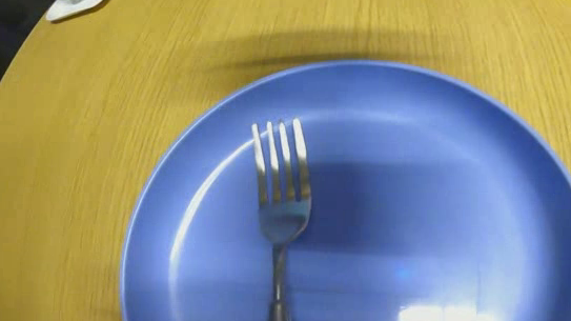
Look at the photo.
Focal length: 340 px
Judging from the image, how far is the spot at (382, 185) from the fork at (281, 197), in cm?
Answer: Roughly 4.6 centimetres
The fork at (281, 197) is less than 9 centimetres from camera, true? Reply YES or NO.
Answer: NO
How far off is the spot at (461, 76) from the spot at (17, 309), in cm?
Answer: Roughly 35.5 centimetres
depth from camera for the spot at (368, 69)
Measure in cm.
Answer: Roughly 15.2 centimetres
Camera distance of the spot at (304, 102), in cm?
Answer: Roughly 16.4 centimetres
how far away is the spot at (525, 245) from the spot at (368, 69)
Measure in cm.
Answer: Roughly 11.3 centimetres
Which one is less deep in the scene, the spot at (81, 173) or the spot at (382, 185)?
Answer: The spot at (382, 185)
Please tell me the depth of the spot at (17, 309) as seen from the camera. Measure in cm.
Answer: Roughly 18.5 centimetres
